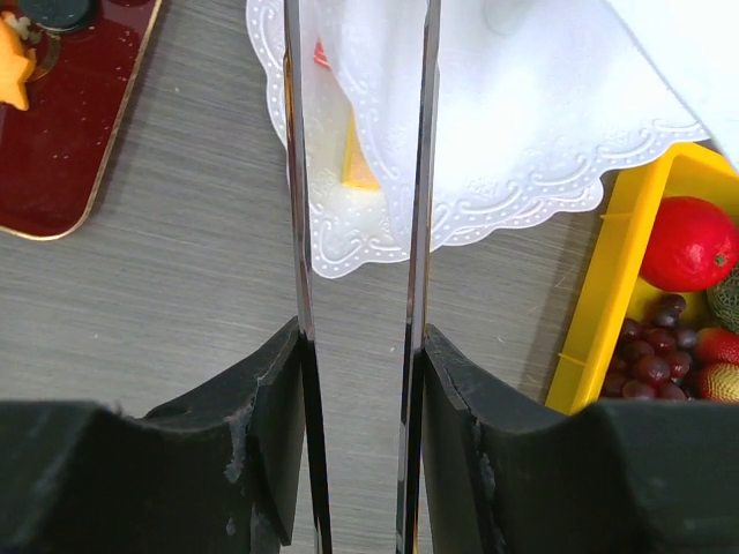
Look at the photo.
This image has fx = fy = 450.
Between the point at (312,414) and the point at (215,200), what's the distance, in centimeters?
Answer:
around 24 centimeters
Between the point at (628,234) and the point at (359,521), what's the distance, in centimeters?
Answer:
around 32 centimeters
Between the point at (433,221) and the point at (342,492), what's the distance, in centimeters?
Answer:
around 26 centimeters
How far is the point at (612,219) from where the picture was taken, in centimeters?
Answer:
around 38 centimeters
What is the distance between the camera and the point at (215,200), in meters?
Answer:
around 0.33 meters
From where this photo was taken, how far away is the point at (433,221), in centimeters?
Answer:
around 22 centimeters
